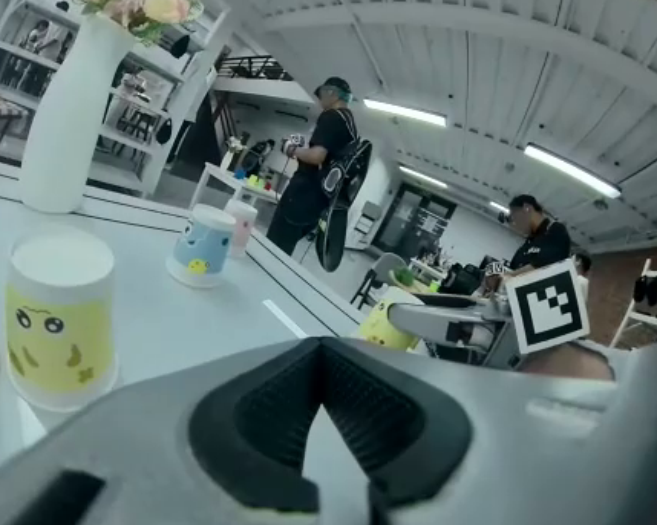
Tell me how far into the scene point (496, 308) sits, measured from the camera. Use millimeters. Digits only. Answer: 197
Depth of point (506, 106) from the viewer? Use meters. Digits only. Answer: 1.94
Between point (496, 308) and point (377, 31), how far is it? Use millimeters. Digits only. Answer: 3025
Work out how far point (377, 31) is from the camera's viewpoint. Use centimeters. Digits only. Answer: 176
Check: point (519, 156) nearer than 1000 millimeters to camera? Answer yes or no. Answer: no
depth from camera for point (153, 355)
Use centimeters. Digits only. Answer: 14
